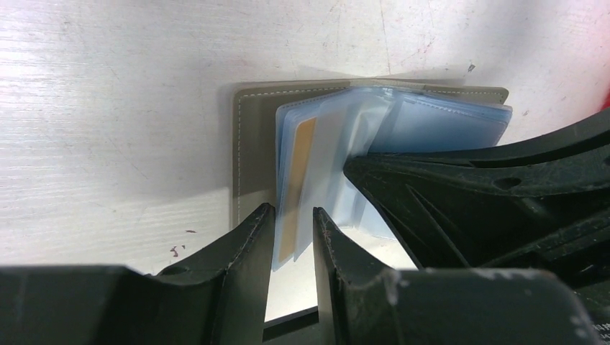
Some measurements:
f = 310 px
Need depth of the surface at (415, 107) from the camera. Answer in millimeters. A rough figure will do. Return JSON. -> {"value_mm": 160}
how far away is the surface at (237, 313) from the camera in this shot
Answer in millimeters. A rough figure will do. Return JSON. -> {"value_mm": 74}
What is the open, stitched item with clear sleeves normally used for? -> Holding cards
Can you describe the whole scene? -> An open wallet with stitched edges and clear plastic sleeves lies on a pale, scuffed surface. Dark gripper parts come in from the bottom and right, with black fingers at the sleeves. A bit of red shows at the right edge.
Which is farther from the spot the photo was taken from, the surface at (67, 64) or the tan-orange credit card at pixel (302, 165)? Return JSON. -> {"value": "tan-orange credit card at pixel (302, 165)"}
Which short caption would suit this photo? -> Black gripper fingers reach toward an open card wallet on a pale, scuffed surface.
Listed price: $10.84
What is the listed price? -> $10.84
